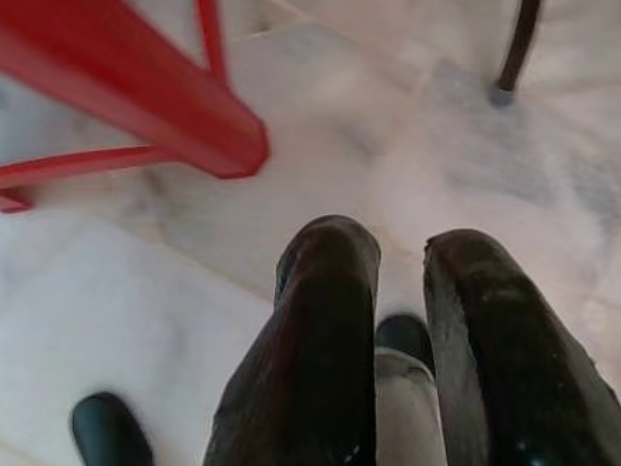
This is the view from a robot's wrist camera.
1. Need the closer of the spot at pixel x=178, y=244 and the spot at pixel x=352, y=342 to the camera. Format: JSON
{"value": "spot at pixel x=352, y=342"}
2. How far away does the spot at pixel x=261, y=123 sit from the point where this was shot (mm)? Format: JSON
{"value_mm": 607}
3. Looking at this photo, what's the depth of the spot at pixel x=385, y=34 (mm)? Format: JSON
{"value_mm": 624}
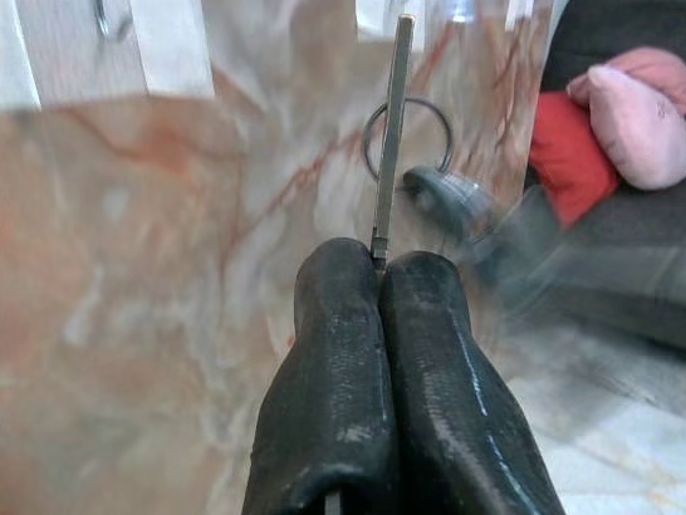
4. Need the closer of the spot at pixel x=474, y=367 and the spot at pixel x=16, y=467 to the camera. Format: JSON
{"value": "spot at pixel x=474, y=367"}
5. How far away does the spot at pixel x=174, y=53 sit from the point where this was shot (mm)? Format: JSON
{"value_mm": 197}
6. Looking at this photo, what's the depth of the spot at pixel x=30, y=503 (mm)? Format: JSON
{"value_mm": 195}
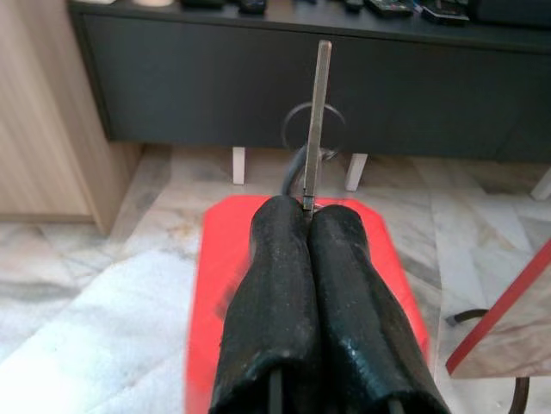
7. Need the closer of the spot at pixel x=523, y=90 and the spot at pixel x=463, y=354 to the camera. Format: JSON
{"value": "spot at pixel x=463, y=354"}
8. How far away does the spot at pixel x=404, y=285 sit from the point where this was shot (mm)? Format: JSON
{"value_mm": 419}
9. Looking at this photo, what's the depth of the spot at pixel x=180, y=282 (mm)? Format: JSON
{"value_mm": 886}
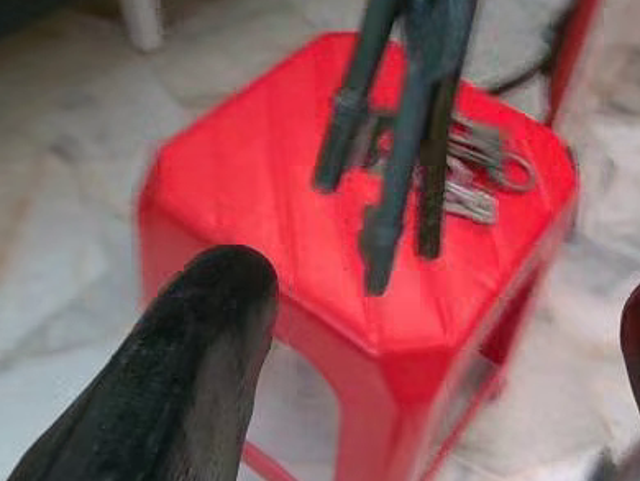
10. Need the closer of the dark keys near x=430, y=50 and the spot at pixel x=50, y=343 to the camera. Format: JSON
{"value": "dark keys near x=430, y=50"}
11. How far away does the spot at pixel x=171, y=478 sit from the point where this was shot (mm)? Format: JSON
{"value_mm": 62}
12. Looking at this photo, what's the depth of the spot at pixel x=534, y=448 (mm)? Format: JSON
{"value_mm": 800}
